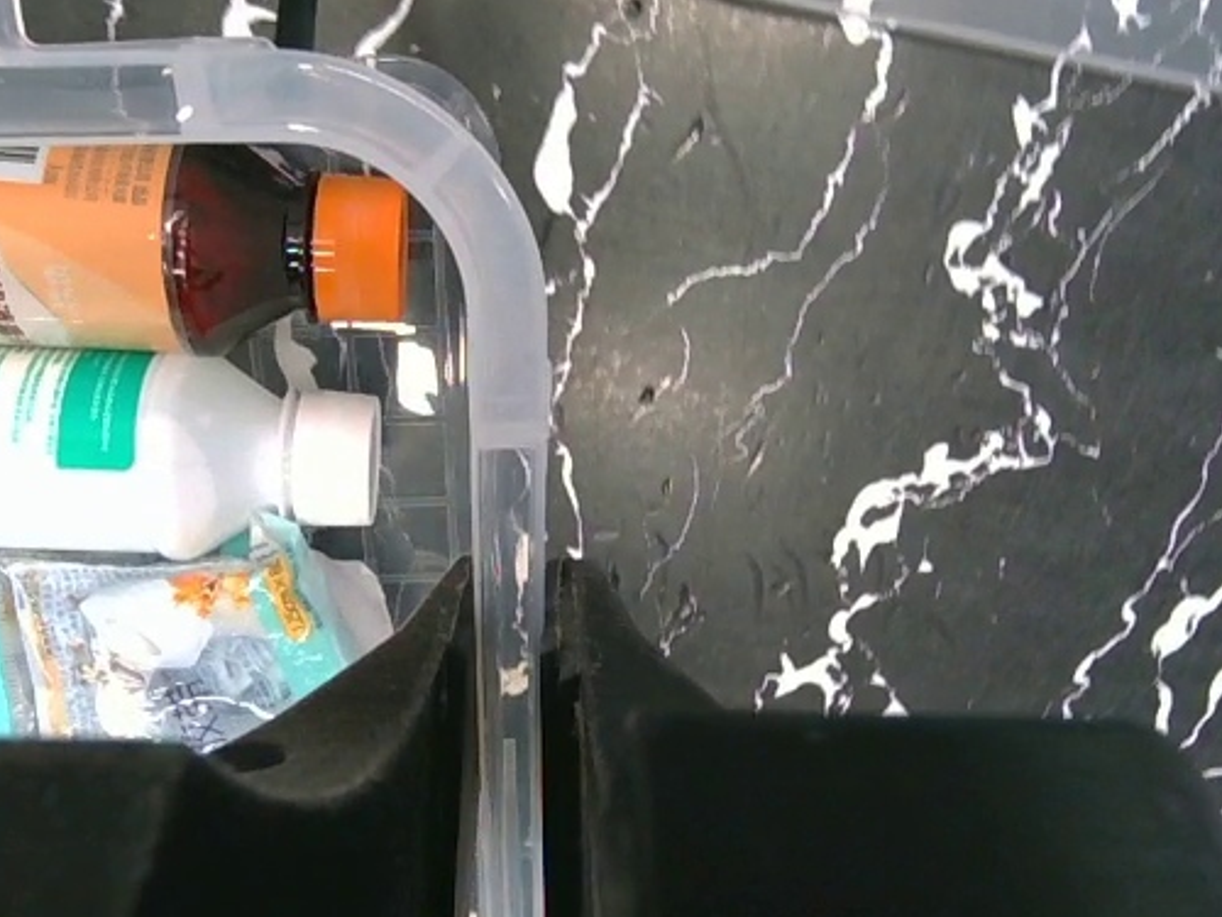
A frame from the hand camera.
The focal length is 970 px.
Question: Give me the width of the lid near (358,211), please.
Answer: 1.8 centimeters.

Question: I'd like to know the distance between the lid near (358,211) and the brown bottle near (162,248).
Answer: 3.5 centimeters.

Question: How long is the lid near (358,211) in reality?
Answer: 2.6 centimeters.

